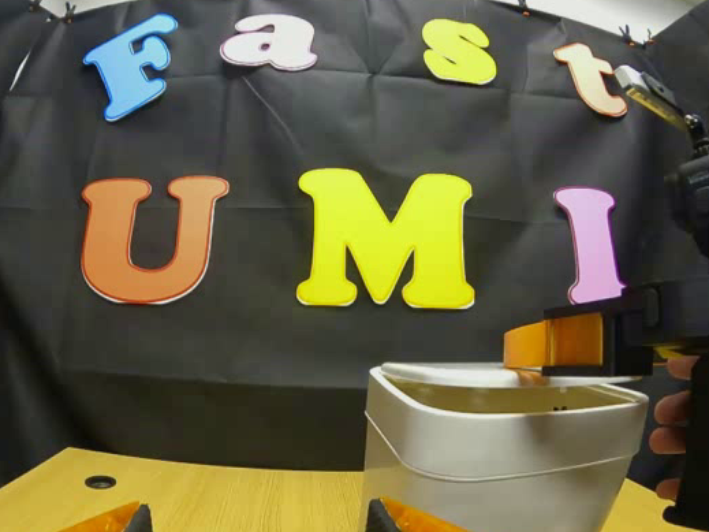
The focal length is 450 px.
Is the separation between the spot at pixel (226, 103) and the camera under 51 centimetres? No
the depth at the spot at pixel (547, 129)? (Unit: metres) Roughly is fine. Close to 0.93 metres.
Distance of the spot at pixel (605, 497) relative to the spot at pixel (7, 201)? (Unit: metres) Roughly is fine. 1.08 metres or so.
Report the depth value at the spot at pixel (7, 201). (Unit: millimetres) The spot at pixel (7, 201) sits about 698 millimetres away.
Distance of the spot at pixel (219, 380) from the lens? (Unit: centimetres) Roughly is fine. 71 centimetres or so.
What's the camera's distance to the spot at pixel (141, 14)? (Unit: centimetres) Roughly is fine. Roughly 88 centimetres.
